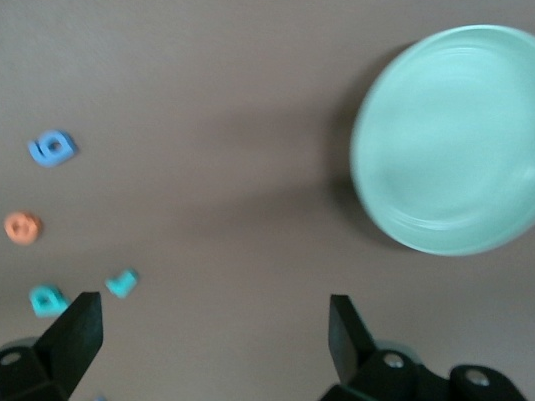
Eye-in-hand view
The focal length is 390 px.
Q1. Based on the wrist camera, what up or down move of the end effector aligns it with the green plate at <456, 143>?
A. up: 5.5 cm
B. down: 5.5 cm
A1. A

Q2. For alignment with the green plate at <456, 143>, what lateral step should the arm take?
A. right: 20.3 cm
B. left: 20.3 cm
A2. A

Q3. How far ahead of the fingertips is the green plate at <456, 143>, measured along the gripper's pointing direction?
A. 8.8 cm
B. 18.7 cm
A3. B

